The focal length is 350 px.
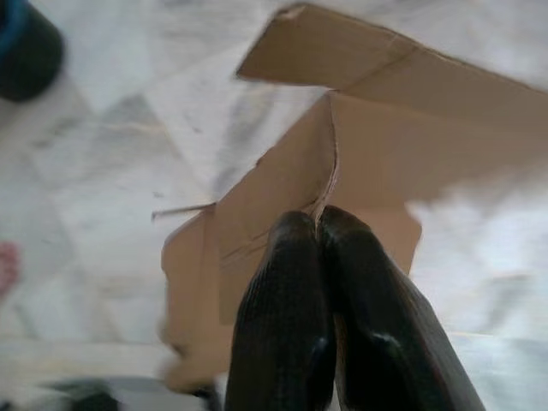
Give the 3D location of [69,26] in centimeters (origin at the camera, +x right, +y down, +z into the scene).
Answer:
(-52.2, -44.6, 88.3)

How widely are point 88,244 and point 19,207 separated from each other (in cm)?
22.4

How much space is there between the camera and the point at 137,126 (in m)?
0.819

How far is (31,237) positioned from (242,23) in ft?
2.411

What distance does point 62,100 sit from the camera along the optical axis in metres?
0.867

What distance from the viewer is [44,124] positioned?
87.3cm

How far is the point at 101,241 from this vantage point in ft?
2.664

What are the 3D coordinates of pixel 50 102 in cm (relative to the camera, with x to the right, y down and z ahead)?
(-56.9, -24.8, 87.5)

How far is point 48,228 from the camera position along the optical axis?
2.767 ft

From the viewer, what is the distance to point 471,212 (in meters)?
0.633

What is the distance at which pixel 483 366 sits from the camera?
0.603 meters

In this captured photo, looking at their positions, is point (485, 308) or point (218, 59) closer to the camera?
point (485, 308)

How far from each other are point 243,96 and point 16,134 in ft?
2.002

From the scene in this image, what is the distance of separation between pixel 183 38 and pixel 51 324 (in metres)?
0.756

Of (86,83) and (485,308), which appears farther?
(86,83)

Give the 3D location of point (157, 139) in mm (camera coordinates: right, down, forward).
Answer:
(-272, -142, 807)

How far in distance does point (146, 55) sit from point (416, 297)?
0.916m

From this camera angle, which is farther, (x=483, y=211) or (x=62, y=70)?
(x=62, y=70)

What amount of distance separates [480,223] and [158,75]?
0.765 m

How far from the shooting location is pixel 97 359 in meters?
0.793

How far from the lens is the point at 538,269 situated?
604 millimetres
